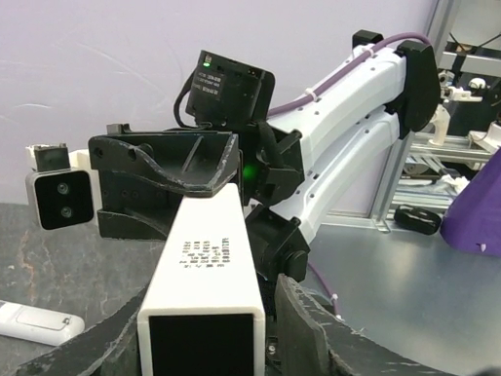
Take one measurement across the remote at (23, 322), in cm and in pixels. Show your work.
Actual span ≈ 3.9 cm
Edge pixels: (20, 338), (27, 306)
Span in the image = √((27 - 20)² + (338 - 306)²) = 33 px
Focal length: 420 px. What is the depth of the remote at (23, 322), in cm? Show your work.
Distance from the camera = focal length × actual span / span in the image = 420 × 3.9 / 33 = 49.6 cm
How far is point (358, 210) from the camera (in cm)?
85.6
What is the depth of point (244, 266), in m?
0.116
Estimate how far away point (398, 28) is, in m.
0.680
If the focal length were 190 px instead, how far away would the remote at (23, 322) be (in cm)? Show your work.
Distance from the camera = focal length × actual span / span in the image = 190 × 3.9 / 33 = 22.5 cm
